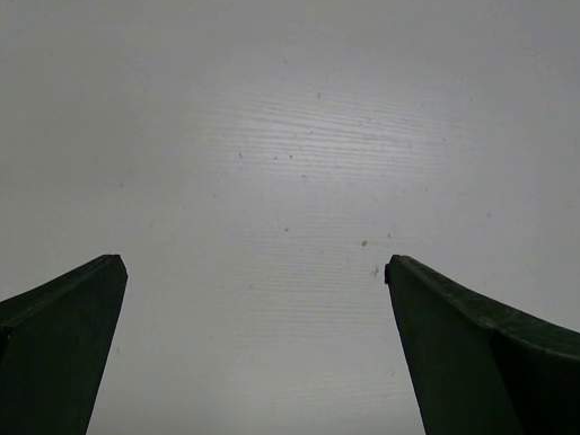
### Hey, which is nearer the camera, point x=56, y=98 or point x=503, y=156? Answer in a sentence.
Of the two, point x=56, y=98 and point x=503, y=156, the one nearest the camera is point x=56, y=98.

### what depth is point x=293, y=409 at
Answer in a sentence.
In camera coordinates, point x=293, y=409 has a depth of 36.2 cm.

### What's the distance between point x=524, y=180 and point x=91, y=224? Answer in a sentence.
A string stretched from point x=524, y=180 to point x=91, y=224 would measure 39.3 cm.

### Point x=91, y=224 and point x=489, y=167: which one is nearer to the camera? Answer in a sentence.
Looking at point x=91, y=224 and point x=489, y=167, the camera sits closer to point x=91, y=224.

